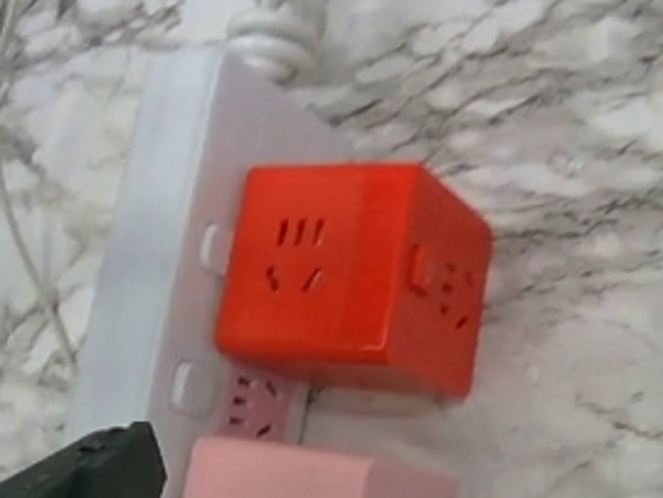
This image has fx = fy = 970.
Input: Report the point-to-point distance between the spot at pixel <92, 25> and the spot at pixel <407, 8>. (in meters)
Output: 0.164 m
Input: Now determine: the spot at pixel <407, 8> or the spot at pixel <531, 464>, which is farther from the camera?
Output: the spot at pixel <407, 8>
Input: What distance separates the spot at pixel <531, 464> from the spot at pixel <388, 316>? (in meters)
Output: 0.071 m
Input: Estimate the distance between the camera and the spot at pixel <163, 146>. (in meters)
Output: 0.299 m
